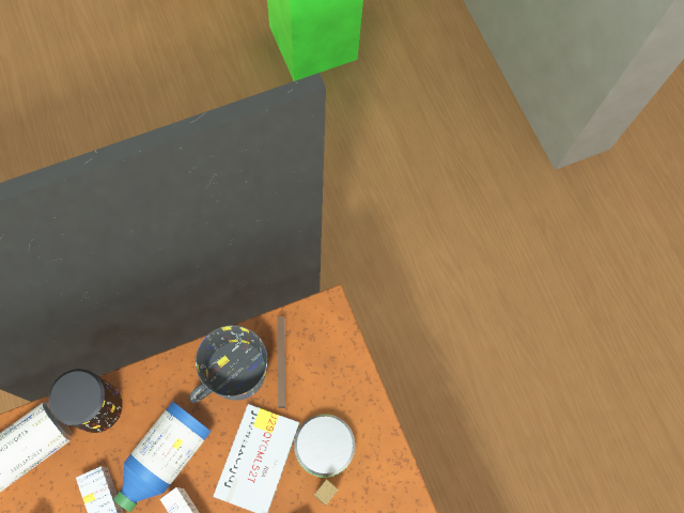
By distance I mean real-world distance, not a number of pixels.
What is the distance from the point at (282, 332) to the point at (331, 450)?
183 mm
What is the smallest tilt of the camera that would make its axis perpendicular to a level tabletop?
19 degrees
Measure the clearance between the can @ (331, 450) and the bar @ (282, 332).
36 mm
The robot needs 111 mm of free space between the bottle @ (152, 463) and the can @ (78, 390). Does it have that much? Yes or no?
No
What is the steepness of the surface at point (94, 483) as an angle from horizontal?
0 degrees
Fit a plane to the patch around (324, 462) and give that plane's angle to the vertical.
90 degrees
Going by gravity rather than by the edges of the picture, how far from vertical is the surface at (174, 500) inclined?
89 degrees
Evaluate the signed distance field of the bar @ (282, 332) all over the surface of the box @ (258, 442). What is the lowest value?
11 mm
